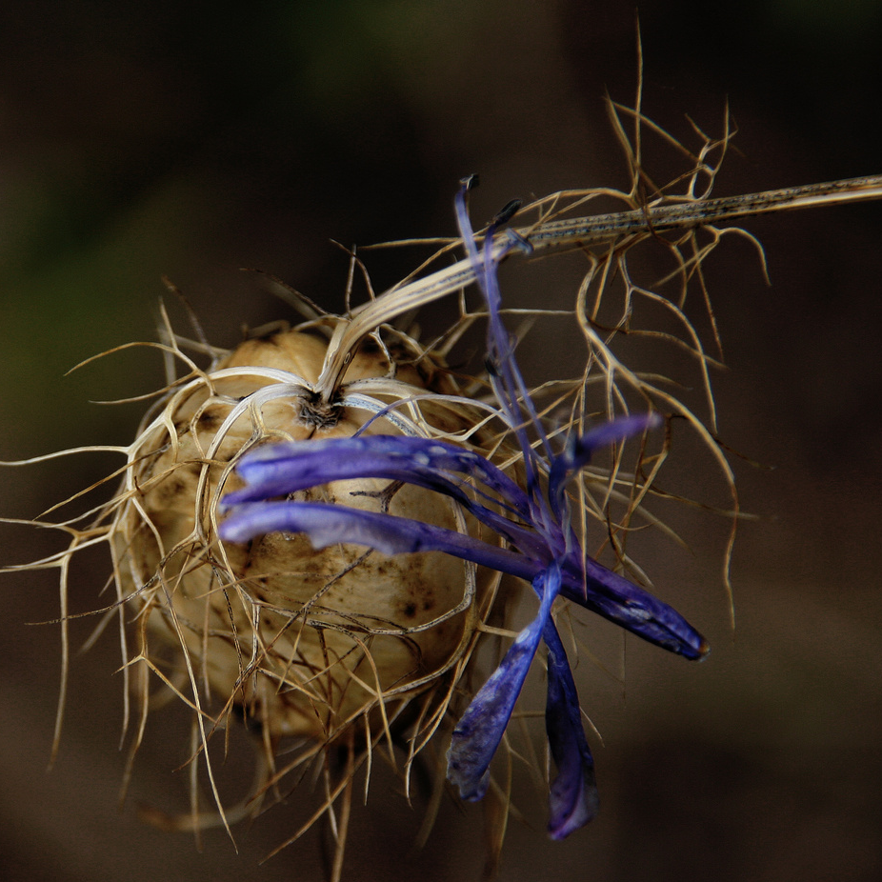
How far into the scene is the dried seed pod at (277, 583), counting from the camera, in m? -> 0.062 m
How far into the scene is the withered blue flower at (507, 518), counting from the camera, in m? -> 0.060 m
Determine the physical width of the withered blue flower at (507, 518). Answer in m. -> 0.023 m
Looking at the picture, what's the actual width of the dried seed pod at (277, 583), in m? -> 0.025 m
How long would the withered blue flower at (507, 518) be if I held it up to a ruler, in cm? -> 3.4 cm
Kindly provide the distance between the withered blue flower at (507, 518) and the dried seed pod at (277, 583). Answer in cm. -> 1.4 cm
